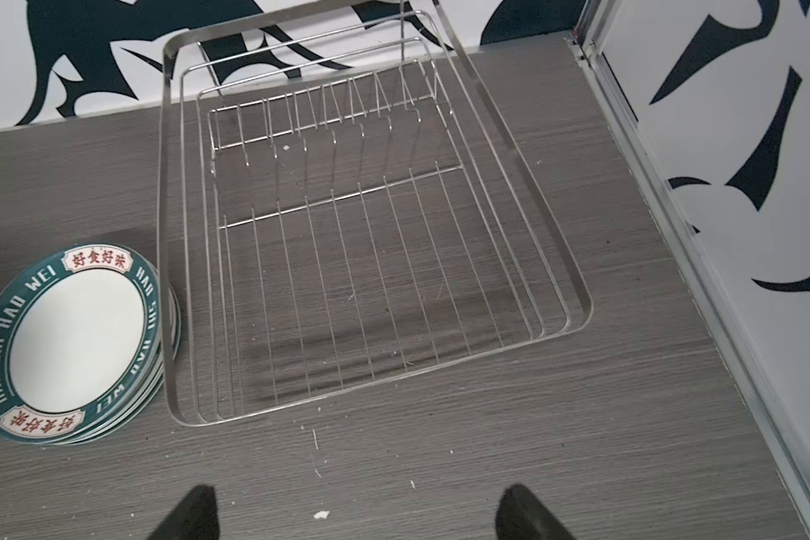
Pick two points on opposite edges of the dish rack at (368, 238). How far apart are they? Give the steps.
Physical size ≈ 45.4 cm
Opposite edges: (294, 7), (385, 382)
Size in pixels = √((385 - 294)² + (382 - 7)²) = 386 px
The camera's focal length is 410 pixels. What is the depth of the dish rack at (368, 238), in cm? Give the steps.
Depth = focal length × physical size / size in pixels = 410 × 45.4 / 386 = 48.2 cm
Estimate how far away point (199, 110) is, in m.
0.56
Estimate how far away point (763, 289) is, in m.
0.40
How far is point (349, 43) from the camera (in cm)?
56.8
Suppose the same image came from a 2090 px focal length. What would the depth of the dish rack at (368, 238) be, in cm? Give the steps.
Depth = focal length × physical size / size in pixels = 2090 × 45.4 / 386 = 245.8 cm
